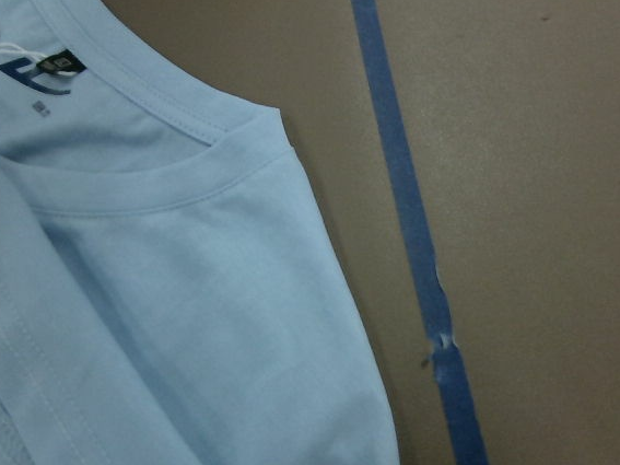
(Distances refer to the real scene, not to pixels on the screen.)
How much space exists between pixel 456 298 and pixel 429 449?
5.0cm

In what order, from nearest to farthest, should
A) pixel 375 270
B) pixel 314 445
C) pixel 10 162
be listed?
1. pixel 314 445
2. pixel 375 270
3. pixel 10 162

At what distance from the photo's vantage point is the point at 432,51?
0.691 ft

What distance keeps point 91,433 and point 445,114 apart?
169 millimetres

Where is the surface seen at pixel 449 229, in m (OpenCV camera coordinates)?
(0.051, -0.001, 0.183)

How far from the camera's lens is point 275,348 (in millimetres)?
170

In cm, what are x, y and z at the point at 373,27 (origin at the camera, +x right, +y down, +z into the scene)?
(2.7, -8.7, 21.7)

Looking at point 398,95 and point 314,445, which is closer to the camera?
point 314,445

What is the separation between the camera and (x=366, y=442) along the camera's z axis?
155 mm

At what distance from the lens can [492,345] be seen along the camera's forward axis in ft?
0.550

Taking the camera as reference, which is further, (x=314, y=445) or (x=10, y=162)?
(x=10, y=162)

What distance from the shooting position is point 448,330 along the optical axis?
0.559 ft

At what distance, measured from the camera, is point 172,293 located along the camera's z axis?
0.589 feet

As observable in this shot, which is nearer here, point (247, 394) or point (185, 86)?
point (247, 394)

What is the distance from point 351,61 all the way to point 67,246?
0.438 ft

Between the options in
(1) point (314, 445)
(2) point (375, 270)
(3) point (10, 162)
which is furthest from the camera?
(3) point (10, 162)

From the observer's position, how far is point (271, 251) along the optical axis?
0.183 metres

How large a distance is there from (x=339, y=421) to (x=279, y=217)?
2.93 inches

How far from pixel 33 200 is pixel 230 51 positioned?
99 millimetres

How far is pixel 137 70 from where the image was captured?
0.216 m

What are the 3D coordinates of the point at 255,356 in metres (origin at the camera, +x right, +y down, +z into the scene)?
(-0.018, 0.042, 0.170)

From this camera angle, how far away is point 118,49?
22.0cm

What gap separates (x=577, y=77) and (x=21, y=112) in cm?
22.8
